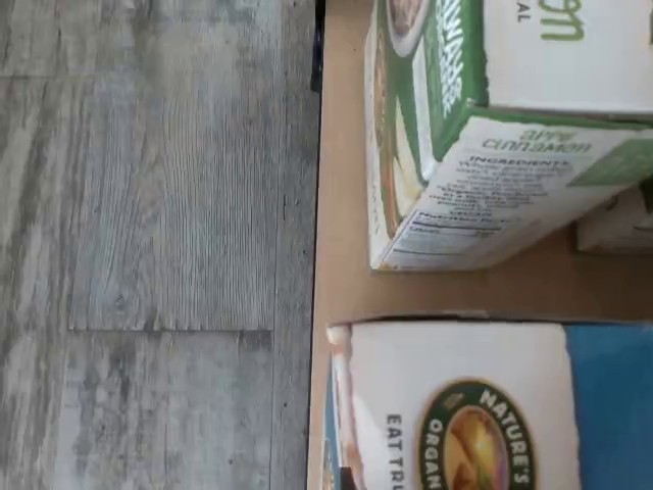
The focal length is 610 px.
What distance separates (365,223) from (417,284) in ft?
0.14

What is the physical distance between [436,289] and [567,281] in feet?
0.23

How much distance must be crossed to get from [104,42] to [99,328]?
205 mm

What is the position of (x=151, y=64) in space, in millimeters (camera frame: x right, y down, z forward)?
(-131, -136, 441)

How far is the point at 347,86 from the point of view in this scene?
35.1cm

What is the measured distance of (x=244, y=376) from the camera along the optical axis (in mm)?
395

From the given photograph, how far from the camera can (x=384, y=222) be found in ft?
0.86

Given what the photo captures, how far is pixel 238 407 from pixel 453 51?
30.1 centimetres

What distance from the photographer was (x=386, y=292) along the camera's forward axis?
327 millimetres

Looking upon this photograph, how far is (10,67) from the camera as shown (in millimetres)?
442

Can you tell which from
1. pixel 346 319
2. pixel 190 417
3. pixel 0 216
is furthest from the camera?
pixel 0 216

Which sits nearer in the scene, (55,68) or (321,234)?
(321,234)

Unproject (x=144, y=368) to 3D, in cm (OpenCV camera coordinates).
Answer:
(-12.2, 7.2, 39.5)

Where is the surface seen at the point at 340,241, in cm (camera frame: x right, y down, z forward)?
(0.3, -0.8, 33.3)

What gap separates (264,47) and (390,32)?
238mm

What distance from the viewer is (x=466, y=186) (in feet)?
0.58

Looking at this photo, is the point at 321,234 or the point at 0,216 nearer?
the point at 321,234

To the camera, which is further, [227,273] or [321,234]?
[227,273]

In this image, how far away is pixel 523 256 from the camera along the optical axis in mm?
334

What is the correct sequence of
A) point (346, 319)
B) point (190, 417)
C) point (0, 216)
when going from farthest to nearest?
point (0, 216)
point (190, 417)
point (346, 319)

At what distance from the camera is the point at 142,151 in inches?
16.81

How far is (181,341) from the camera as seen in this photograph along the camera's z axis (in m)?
0.40

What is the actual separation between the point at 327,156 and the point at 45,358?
0.735 ft
